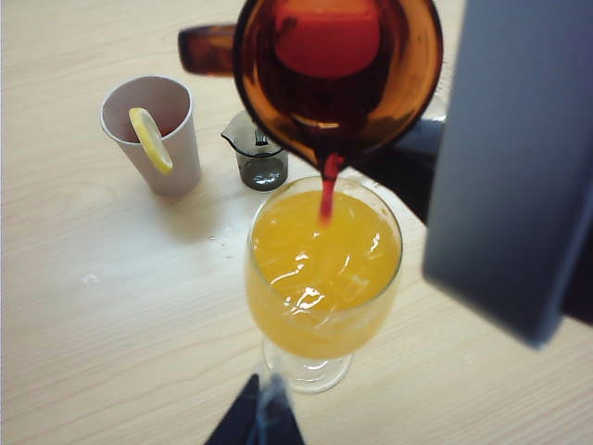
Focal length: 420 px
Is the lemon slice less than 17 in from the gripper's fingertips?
Yes.

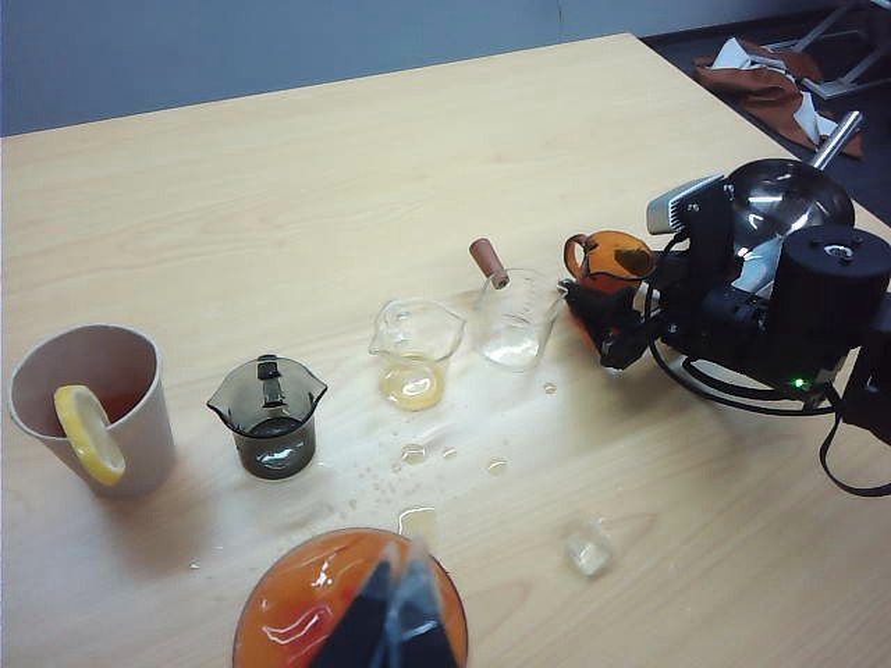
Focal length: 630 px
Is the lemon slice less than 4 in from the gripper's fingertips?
No.

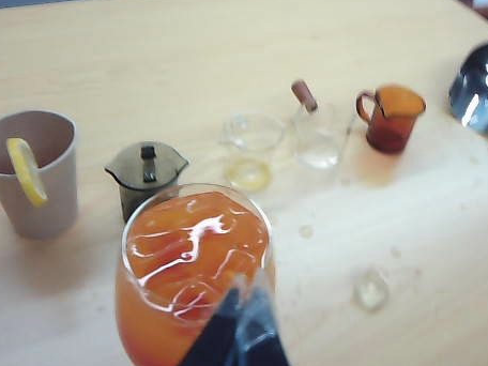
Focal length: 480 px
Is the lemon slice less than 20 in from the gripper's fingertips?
Yes.

